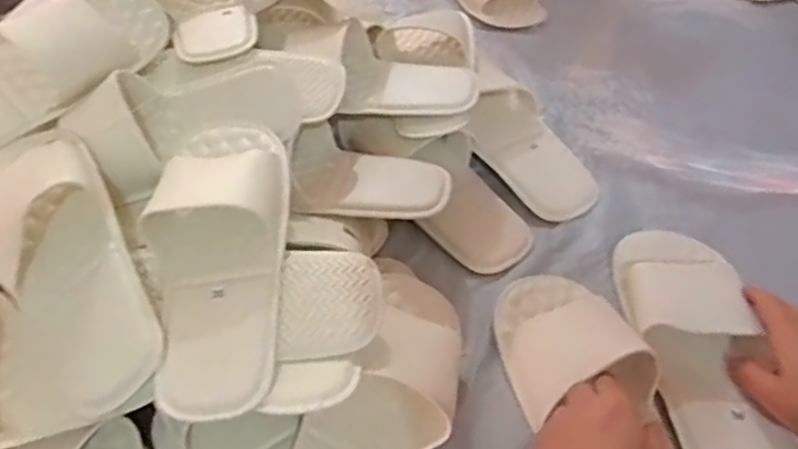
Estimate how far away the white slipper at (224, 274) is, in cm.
54.0
